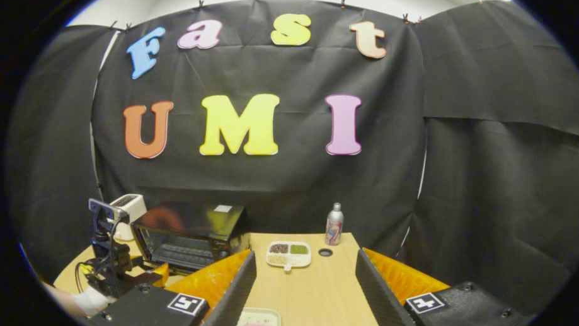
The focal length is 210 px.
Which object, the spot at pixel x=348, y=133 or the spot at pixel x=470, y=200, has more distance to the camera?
It would be the spot at pixel x=348, y=133.
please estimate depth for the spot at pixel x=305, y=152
It's 86.1 centimetres away.
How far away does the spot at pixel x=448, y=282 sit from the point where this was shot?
Around 49.3 centimetres.
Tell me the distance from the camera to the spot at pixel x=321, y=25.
The spot at pixel x=321, y=25 sits about 82.5 centimetres away.
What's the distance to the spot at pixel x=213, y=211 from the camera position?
It's 61.1 centimetres away.
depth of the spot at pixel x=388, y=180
85.6 centimetres, roughly.
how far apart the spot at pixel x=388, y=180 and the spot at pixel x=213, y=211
roughly 75.9 centimetres
